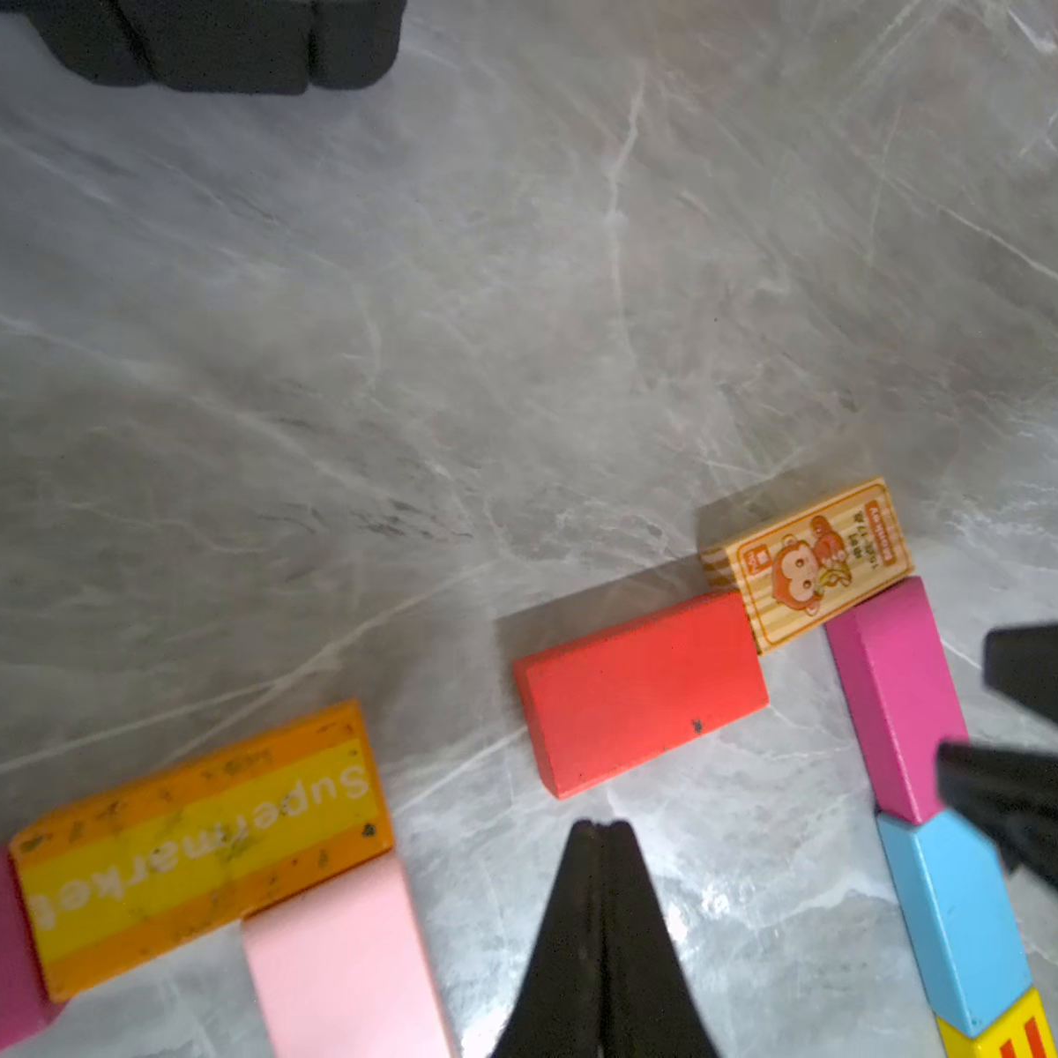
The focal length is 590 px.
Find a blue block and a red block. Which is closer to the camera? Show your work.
Blue block: at (950, 883), depth: about 17.0 cm
Red block: at (622, 696), depth: about 14.1 cm
Comparison: 14.1 < 17.0
Closer to the camera: red block
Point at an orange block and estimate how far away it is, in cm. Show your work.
Position in the image: (192, 846)
Edges: (167, 770), (235, 919)
Apparent size = sqrt((235 - 167)^2 + (919 - 770)^2) = 164 px
True size: about 2.9 cm
Depth = focal length * true size / apparent size = 590 * 2.9 / 164 = 10.4 cm
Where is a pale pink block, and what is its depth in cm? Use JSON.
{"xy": [339, 964], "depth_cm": 11.5}
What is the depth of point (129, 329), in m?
0.128
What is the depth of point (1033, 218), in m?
0.242
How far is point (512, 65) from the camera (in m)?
0.168
